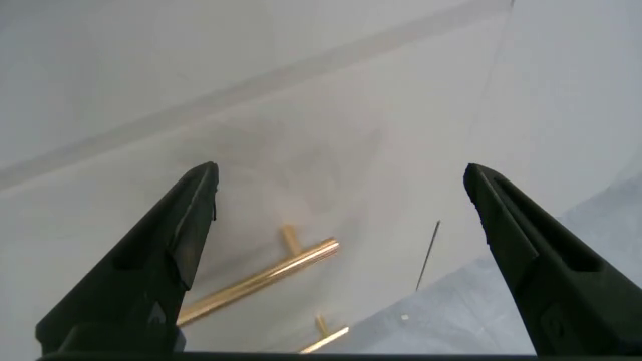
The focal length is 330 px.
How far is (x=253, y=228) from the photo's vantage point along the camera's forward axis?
25.9cm

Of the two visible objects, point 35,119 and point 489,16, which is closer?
point 35,119

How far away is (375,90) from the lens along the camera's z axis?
228mm

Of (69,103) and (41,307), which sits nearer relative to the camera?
(69,103)

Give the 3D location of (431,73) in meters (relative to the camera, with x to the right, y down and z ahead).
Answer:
(0.084, -0.079, 0.242)

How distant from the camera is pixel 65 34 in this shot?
0.430ft

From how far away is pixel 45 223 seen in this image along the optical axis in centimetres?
17.7

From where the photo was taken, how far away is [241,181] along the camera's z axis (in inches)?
8.79

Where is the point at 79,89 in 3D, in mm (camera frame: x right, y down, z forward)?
(-106, -40, 145)

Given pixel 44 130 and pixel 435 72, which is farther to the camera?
pixel 435 72

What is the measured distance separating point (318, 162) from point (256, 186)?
49 millimetres

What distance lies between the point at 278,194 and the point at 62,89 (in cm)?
14.3

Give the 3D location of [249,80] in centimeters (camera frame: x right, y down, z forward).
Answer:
(-3.8, -5.5, 18.0)

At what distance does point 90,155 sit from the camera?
0.543ft

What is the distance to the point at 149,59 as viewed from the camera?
151 mm

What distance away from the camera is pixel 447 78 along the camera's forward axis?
25.2 centimetres

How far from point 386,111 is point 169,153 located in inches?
6.01

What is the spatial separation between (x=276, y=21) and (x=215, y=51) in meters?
0.04

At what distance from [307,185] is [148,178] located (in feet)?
0.37

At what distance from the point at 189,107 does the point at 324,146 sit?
99 millimetres

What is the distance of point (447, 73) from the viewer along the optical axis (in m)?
0.25
